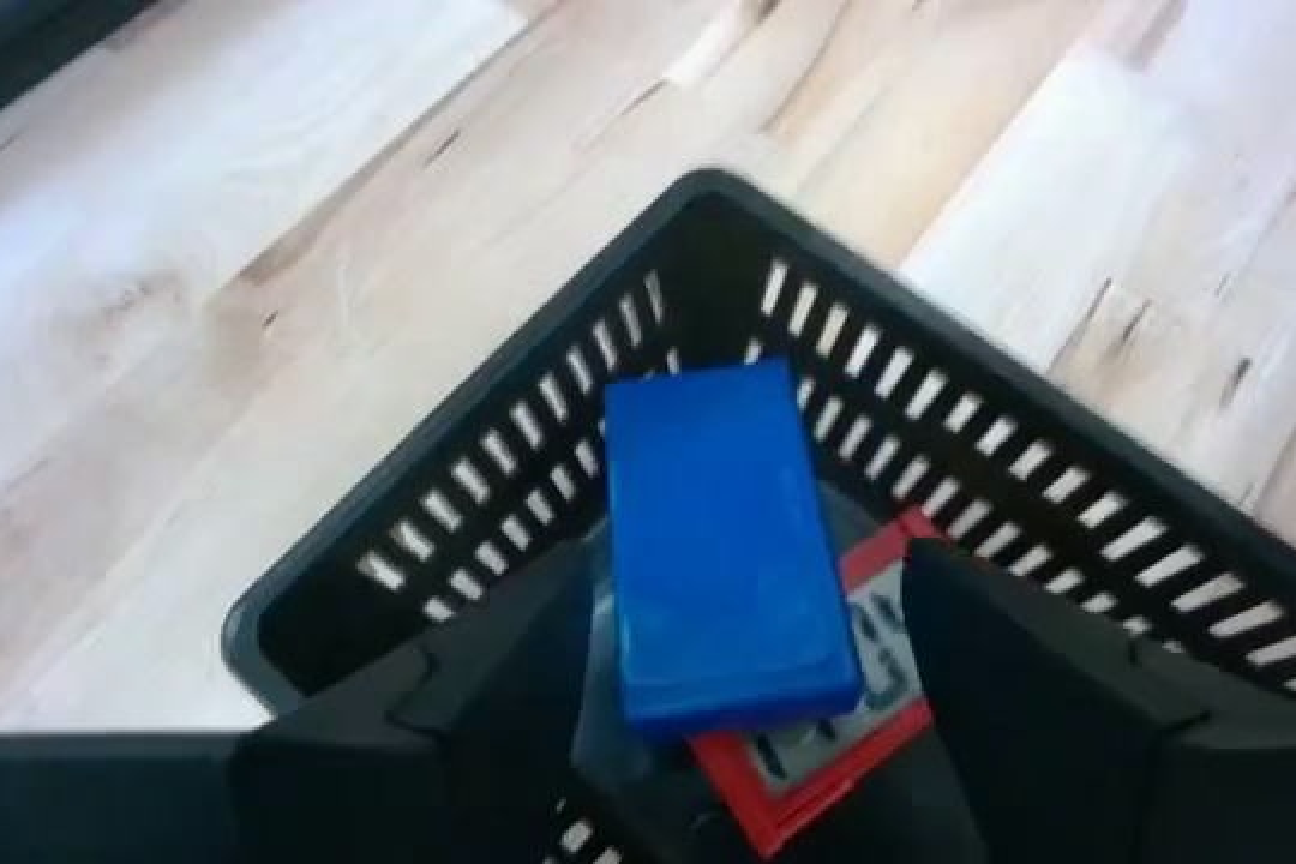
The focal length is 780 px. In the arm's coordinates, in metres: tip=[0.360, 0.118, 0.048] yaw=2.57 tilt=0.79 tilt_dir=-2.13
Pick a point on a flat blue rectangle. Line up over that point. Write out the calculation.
Flat blue rectangle: at (718, 572)
Spot straight below the gripper: (754, 596)
Gap right in the picture ≈ -0.006 m
Gap up in the picture ≈ 0.003 m
Picture right, in the arm's axes = (cos(yaw), sin(yaw)) = (cos(2.57), sin(2.57)) = (-0.841, 0.541)
Picture up, in the arm's axes = (-sin(yaw), cos(yaw)) = (-0.541, -0.841)
Move = gap right * picture right + gap up * picture up = -0.006 * (-0.841, 0.541) + 0.003 * (-0.541, -0.841) = (0.003, -0.006) m
New position = tip + move = (0.360, 0.118) + (0.003, -0.006) = (0.363, 0.112) m
Length of the move = sqrt(0.003^2 + (-0.006)^2) = 0.007 m
Lined up before moving (within 0.02 m)? 0.007 < 0.02, so yes
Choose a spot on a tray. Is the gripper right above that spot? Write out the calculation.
Tray: at (433, 565)
Spot straight below the gripper: (754, 596)
Gap right in the picture ≈ -0.055 m
Gap up in the picture ≈ 0.008 m
Picture right, in the arm's axes = (cos(yaw), sin(yaw)) = (cos(2.57), sin(2.57)) = (-0.841, 0.541)
Picture up, in the arm's axes = (-sin(yaw), cos(yaw)) = (-0.541, -0.841)
Move = gap right * picture right + gap up * picture up = -0.055 * (-0.841, 0.541) + 0.008 * (-0.541, -0.841) = (0.042, -0.036) m
New position = tip + move = (0.360, 0.118) + (0.042, -0.036) = (0.402, 0.082) m
Length of the move = sqrt(0.042^2 + (-0.036)^2) = 0.055 m
Lined up (within 0.02 m)? 0.055 >= 0.02, so no
